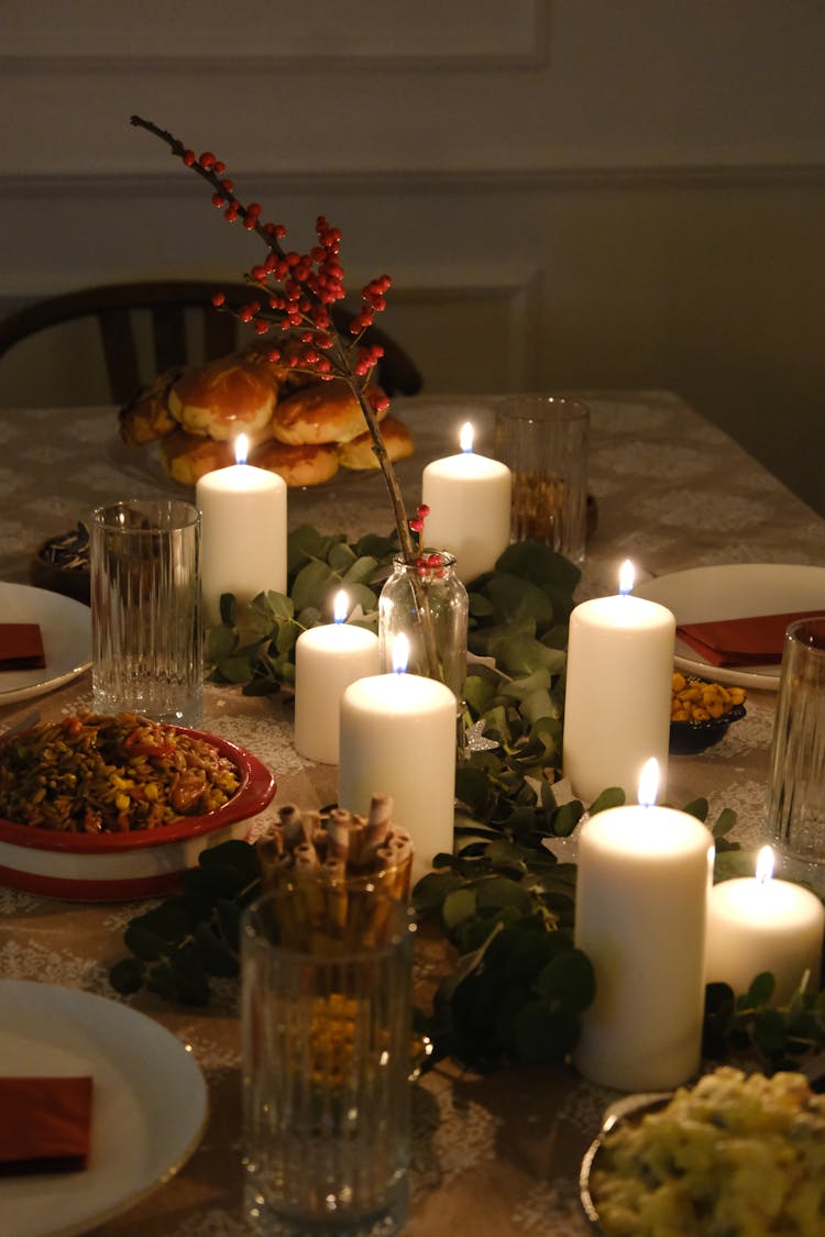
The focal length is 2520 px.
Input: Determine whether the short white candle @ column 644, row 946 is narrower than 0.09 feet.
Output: nope
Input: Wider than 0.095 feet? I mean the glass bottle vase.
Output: yep
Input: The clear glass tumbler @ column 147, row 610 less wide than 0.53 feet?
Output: yep
